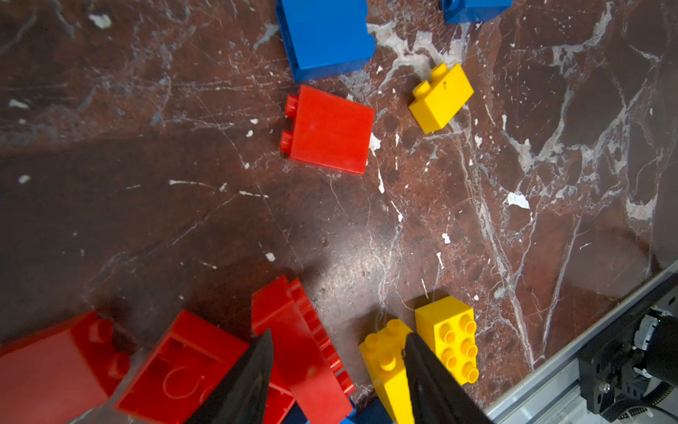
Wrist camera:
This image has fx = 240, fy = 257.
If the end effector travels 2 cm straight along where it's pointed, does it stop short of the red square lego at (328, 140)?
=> yes
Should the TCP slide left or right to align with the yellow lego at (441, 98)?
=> right
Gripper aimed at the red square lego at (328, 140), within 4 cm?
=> no
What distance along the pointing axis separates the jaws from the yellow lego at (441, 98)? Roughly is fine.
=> 8 cm
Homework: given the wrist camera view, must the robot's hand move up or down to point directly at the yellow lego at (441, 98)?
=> up
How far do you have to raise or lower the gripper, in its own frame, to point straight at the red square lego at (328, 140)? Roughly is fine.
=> up 6 cm
